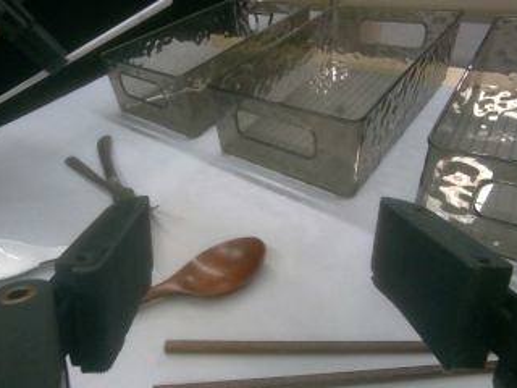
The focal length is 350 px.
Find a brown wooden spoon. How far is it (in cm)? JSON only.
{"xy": [222, 269], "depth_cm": 24.4}
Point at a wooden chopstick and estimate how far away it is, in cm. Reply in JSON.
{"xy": [422, 371], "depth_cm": 19.1}
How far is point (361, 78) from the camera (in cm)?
45.6
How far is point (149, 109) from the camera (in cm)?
42.7
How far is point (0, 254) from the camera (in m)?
0.28
